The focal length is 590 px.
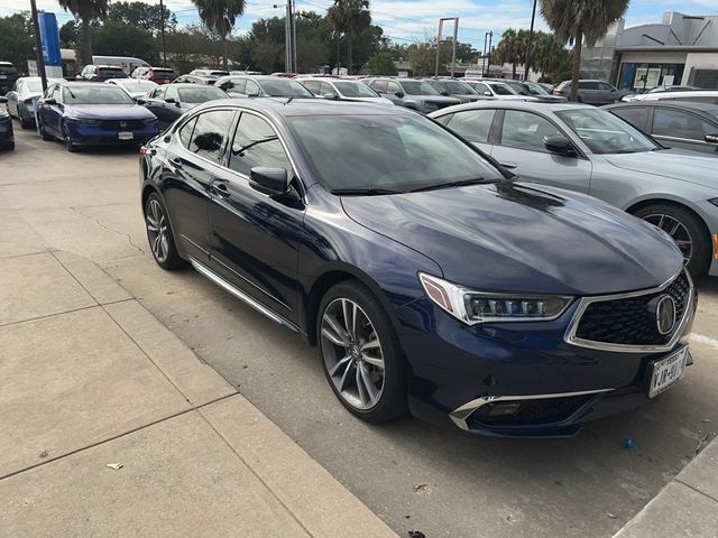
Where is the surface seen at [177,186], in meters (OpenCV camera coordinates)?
(-1.45, -0.66, 4.76)

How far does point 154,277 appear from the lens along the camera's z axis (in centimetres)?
531

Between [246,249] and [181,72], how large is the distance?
61232 millimetres

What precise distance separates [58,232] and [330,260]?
490 centimetres

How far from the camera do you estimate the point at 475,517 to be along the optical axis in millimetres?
2471

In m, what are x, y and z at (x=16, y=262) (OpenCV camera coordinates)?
(-3.13, -0.06, 5.42)

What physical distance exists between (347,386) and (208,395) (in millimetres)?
770

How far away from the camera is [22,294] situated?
4652 millimetres

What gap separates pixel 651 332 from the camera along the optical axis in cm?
264

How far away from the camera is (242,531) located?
7.60 feet

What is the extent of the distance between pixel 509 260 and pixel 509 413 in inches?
26.3

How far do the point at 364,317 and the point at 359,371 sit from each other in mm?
309

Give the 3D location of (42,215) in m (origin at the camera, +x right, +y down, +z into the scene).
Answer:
(-4.00, -0.67, 7.49)

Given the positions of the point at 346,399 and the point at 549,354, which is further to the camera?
the point at 346,399

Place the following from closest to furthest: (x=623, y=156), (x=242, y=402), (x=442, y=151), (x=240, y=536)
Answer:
(x=240, y=536)
(x=242, y=402)
(x=442, y=151)
(x=623, y=156)

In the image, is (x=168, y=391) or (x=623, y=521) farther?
(x=168, y=391)

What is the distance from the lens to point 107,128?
12719 mm

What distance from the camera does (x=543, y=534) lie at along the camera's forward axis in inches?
93.9

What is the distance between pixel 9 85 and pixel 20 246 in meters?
32.4

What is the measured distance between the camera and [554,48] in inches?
2157

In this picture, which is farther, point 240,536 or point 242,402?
point 242,402

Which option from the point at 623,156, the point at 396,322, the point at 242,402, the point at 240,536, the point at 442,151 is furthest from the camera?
the point at 623,156

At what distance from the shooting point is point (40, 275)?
5094 mm
